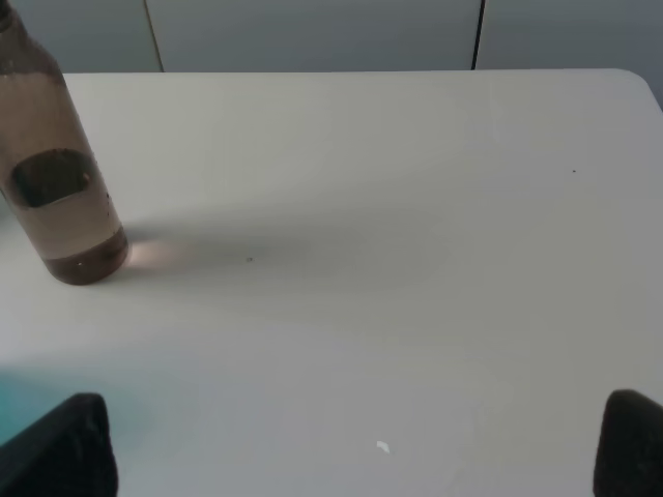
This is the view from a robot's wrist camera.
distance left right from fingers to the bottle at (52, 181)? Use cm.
Left by 17.5 centimeters

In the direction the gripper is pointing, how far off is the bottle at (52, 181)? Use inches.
About 11.9 inches

